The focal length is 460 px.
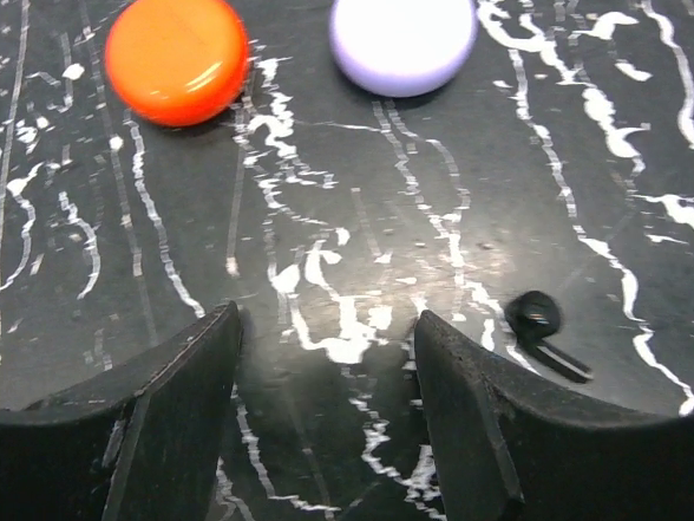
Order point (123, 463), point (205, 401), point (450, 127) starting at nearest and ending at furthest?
1. point (123, 463)
2. point (205, 401)
3. point (450, 127)

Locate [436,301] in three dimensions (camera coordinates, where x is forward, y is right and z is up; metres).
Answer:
(0.155, 0.029, -0.014)

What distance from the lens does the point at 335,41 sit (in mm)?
157

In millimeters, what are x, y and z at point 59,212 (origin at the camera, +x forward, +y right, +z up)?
(162, -104, 17)

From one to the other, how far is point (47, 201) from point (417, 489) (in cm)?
16.1

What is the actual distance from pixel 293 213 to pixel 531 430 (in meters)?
0.115

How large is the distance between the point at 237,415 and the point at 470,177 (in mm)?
112

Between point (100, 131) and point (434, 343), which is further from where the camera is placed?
point (100, 131)

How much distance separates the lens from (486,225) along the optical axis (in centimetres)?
16.0

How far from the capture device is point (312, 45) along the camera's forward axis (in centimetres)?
17.4

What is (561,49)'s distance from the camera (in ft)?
0.566

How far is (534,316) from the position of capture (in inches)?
5.70

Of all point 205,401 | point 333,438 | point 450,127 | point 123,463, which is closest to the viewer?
point 123,463

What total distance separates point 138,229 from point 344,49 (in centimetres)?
9.5

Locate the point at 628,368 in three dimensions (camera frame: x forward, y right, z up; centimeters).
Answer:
(15.0, 9.0, -3.4)

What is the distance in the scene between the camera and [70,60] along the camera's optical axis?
17.5cm

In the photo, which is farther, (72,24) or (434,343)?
(72,24)

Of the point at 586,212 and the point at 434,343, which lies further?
the point at 586,212

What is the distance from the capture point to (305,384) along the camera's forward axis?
15.0 centimetres

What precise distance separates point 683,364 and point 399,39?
5.48 inches

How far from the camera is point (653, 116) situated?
0.167 m

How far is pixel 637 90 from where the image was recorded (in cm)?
16.9

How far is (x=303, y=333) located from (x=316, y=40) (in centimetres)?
11.0
